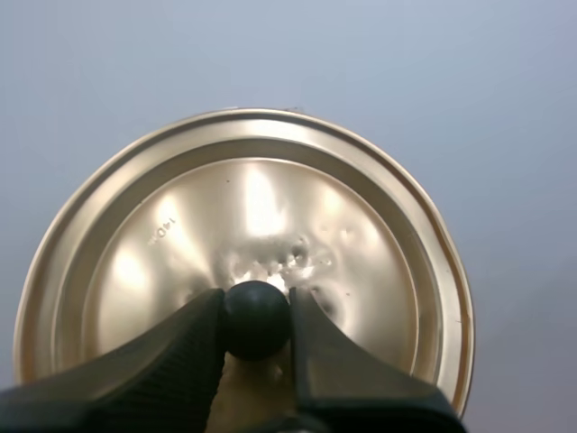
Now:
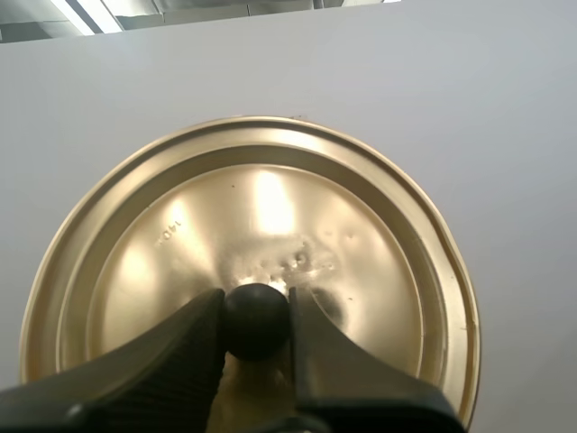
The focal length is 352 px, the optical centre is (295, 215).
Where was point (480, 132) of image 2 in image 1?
[506, 15]
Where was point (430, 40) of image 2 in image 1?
out of view
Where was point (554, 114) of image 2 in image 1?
out of view
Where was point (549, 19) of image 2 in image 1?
out of view
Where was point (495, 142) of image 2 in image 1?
[523, 28]
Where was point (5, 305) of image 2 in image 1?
out of view
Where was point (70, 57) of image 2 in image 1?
out of view
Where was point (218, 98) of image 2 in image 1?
out of view
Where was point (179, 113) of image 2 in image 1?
out of view
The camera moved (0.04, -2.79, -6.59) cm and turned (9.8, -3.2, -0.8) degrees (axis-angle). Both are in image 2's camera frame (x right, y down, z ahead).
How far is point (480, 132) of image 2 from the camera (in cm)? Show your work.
In image 1: (506, 15)
Lens distortion: small
Without the rotation = (506, 15) rotated by (-9.8, 3.2, 0.8) degrees = (518, 86)
Disparity in y = 86 - 132 = -46 px
Pixels from centre = 86 - 215 = -129 px
Depth = (focal length * move down - pixels from centre * move ahead) / disparity = (352 * (-2.79) - (-129) * (-6.59)) / (-46) = (-982.08 - 850.11) / (-46) = -1832.19 / (-46) = 39.8 cm
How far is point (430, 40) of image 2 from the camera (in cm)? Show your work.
In image 1: out of view, so can't triangulate
Depth by eye: about 38.1 cm
